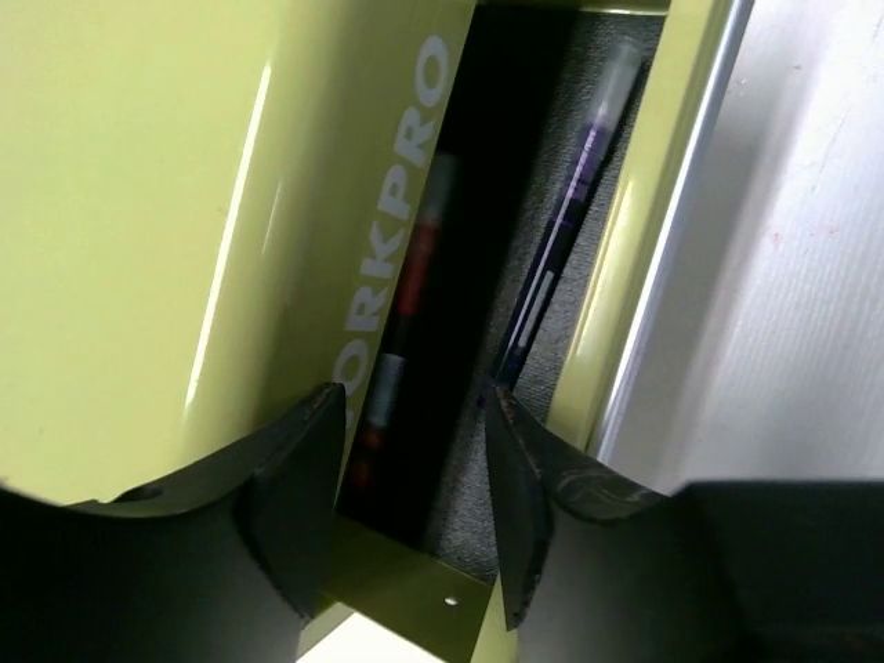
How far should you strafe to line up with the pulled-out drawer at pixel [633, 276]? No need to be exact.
6 centimetres right
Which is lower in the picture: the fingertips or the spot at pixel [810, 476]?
the spot at pixel [810, 476]
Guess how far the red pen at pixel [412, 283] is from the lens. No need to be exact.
around 23 centimetres
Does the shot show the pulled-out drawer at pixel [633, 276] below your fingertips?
no
